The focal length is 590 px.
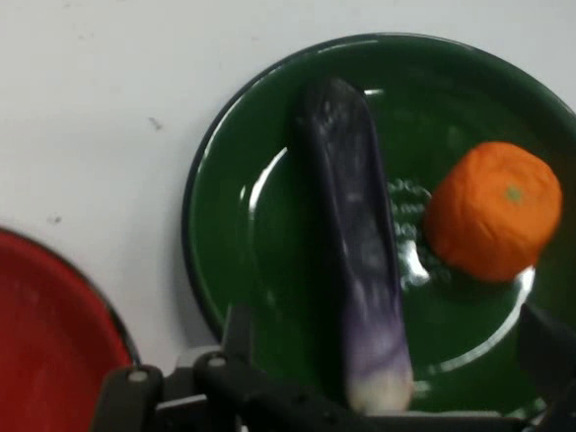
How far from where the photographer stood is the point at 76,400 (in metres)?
0.287

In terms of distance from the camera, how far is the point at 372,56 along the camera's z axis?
0.335m

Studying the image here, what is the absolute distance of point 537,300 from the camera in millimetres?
308

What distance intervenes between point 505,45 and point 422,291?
17.0cm

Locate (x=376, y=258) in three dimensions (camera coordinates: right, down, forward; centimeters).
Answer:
(4.2, 2.0, 28.1)

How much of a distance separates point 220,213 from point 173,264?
3.8cm

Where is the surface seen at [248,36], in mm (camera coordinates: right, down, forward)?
(-25, -113, 375)

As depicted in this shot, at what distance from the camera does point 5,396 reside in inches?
11.40

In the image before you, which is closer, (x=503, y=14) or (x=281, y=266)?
(x=281, y=266)

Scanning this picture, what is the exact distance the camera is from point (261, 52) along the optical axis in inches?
14.58

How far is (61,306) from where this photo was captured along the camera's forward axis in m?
0.293

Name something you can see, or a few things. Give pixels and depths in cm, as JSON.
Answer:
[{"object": "orange fruit", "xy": [492, 211], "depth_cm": 27.2}, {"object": "eggplant", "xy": [357, 232], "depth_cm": 28.6}, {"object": "green plate", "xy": [254, 272], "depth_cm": 31.0}, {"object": "red plate", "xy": [27, 341], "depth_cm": 29.7}]

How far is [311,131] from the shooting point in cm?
31.1

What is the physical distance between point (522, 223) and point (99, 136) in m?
0.233

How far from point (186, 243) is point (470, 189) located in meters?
0.137

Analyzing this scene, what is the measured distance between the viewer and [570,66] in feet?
1.199

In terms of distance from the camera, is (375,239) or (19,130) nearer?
(375,239)
